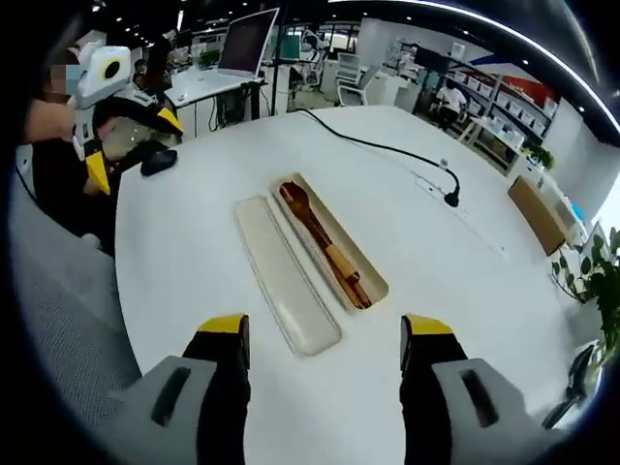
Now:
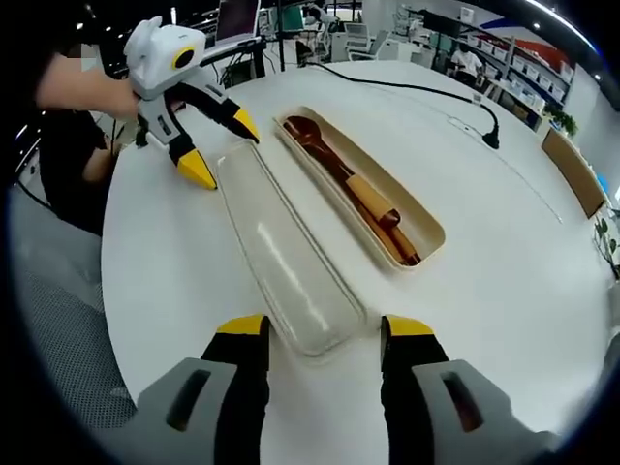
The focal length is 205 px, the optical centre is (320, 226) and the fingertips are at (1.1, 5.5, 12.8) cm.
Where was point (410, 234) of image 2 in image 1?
[366, 288]
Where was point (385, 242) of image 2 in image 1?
[348, 293]
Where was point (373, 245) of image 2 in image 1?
[340, 294]
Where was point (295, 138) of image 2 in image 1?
[288, 203]
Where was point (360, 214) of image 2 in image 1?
[333, 273]
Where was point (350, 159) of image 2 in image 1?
[329, 228]
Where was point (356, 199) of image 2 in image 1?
[332, 262]
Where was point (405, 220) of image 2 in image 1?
[363, 278]
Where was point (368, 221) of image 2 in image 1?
[338, 278]
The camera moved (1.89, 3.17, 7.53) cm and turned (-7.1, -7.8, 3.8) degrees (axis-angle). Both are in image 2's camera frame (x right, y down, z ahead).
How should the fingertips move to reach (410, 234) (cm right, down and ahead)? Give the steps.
Same point in image 1: (366, 288)
Lens distortion: too large to triangulate
Depth by eye ≈ 14.1 cm
Right of the camera ≈ 6.7 cm
Down from the camera ≈ 0.6 cm
Offset = (right, down, depth) - fingertips = (6.7, 0.6, 14.1) - (1.1, 5.5, 12.8) = (5.6, -4.9, 1.3) cm
Between the fingers? no
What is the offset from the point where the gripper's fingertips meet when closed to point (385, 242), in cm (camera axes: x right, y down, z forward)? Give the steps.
Same point in image 1: (348, 293)
Lens distortion: too large to triangulate
Depth by eye ≈ 13.8 cm
Right of the camera = (x - centre x) · depth / focal length = (385 - 320) · 13.8 / 205 = 4.4 cm
Down from the camera = (y - centre y) · depth / focal length = (242 - 226) · 13.8 / 205 = 1.1 cm
Offset = (right, down, depth) - fingertips = (4.4, 1.1, 13.8) - (1.1, 5.5, 12.8) = (3.3, -4.4, 1.0) cm
Between the fingers? no
